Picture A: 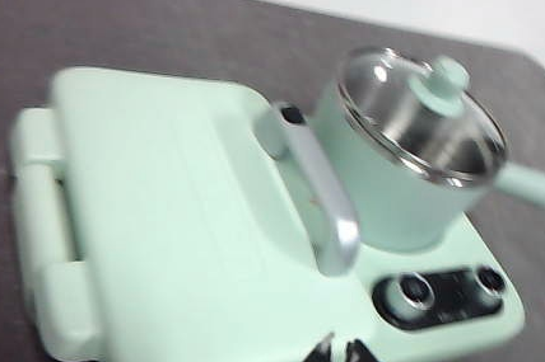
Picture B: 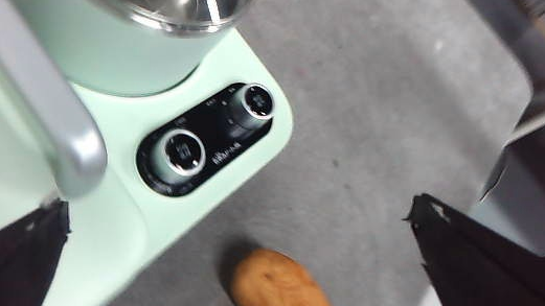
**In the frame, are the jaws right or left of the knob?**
right

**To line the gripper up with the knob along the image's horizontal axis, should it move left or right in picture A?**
right

